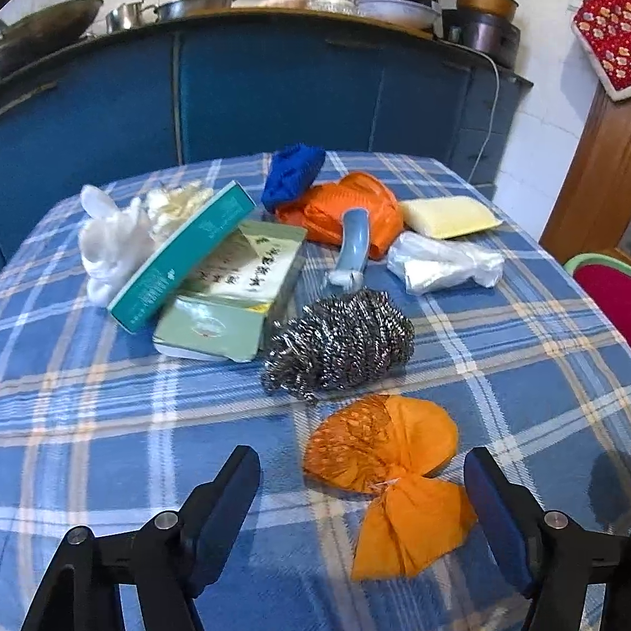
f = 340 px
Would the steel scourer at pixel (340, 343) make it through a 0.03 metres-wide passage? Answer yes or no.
No.

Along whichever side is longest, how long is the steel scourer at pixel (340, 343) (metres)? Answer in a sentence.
It's 0.064 metres long.

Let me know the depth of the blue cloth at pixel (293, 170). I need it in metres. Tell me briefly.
Somewhere near 0.198 metres.

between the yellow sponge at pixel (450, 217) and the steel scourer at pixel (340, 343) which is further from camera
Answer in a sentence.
The yellow sponge is more distant.

